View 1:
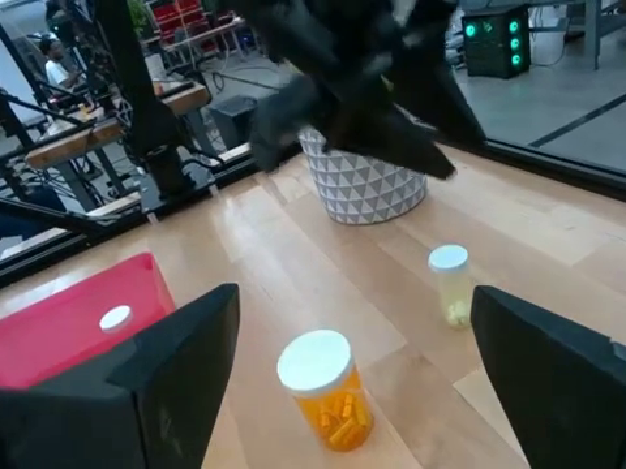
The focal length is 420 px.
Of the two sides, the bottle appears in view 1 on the right.
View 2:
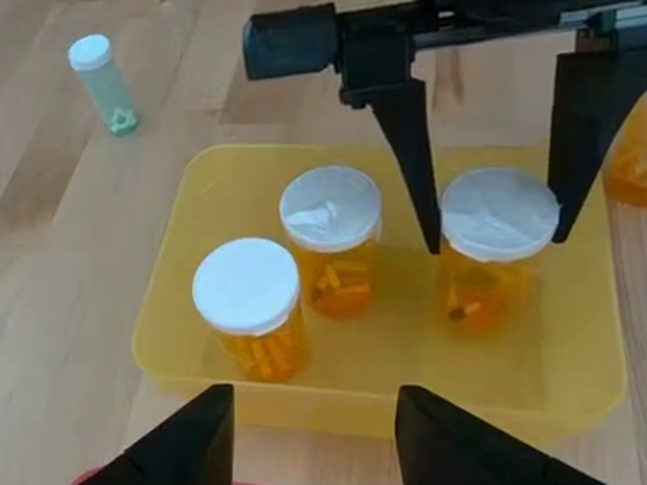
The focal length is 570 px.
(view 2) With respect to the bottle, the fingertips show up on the right side of the frame.
